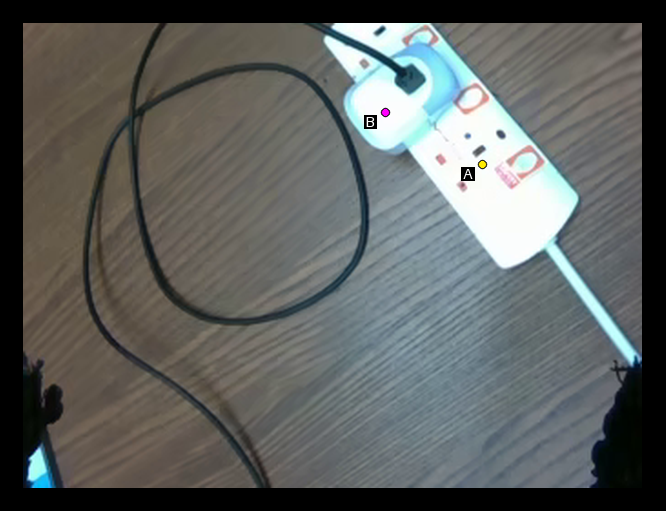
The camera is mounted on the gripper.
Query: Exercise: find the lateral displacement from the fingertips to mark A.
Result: Right by 9.5 cm
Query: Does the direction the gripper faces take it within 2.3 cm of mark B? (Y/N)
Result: N
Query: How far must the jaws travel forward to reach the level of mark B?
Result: 28.4 cm
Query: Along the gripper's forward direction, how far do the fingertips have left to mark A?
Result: 27.5 cm
